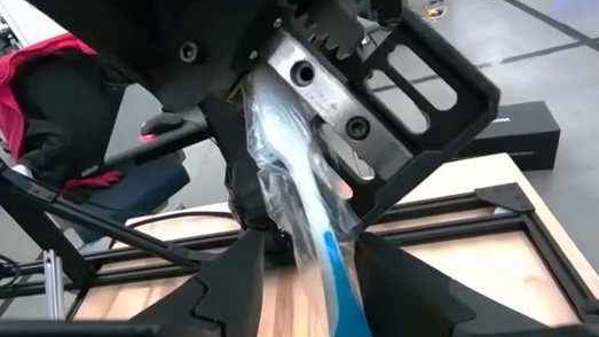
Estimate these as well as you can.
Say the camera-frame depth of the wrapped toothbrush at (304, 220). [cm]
10.4 cm
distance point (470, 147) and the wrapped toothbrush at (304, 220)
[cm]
186.5 cm
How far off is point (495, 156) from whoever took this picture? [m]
0.664 m
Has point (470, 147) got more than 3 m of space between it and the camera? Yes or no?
No
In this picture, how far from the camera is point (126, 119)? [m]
1.090 m
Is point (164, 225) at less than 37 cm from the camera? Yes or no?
No
